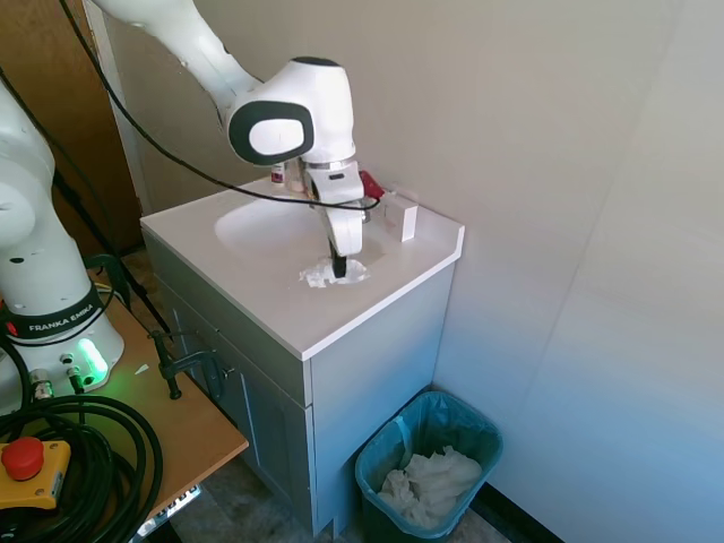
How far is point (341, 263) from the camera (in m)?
0.755
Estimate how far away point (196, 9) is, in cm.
56.8
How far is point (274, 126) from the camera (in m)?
0.566
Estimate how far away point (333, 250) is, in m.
0.733
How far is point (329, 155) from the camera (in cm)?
62.5
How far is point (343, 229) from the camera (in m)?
0.627
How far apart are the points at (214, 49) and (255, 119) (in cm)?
14.2
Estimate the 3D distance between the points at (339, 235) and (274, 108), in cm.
18.8
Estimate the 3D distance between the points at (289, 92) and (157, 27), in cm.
17.0
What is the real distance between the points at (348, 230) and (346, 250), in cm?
3.1
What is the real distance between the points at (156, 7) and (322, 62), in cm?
19.6
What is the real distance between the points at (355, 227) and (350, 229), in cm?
0.8
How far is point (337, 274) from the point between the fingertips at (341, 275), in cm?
1.4
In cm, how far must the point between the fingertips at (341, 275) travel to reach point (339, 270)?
1.9
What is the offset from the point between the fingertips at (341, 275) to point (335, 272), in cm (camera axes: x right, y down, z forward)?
-0.9, -0.6, -1.8
